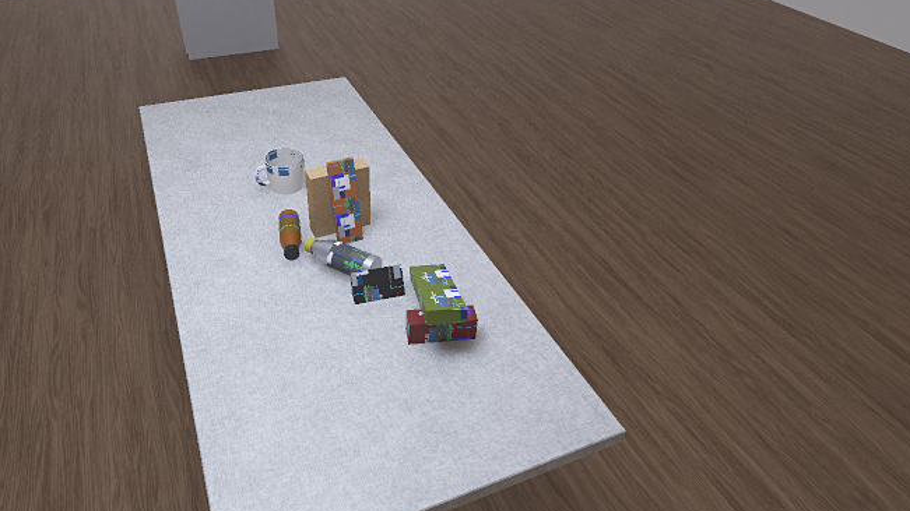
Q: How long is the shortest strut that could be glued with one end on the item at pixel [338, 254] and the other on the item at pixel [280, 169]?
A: 21.2 cm
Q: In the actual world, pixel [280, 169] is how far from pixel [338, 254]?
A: 30.1 cm
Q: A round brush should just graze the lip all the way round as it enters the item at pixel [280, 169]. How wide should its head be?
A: 8.4 cm
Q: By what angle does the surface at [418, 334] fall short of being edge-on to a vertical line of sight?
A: 0°
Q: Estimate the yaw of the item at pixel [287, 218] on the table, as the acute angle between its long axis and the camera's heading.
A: 18°
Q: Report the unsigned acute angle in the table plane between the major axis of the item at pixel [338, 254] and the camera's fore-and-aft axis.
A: 67°
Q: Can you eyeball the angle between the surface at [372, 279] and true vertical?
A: 30°
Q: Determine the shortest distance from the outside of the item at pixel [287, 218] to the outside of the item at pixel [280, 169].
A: 11.4 cm
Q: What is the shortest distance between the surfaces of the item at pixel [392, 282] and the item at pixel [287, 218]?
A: 13.9 cm
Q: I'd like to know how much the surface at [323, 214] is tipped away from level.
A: 90°
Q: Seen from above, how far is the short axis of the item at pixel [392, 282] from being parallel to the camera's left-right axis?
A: 67°
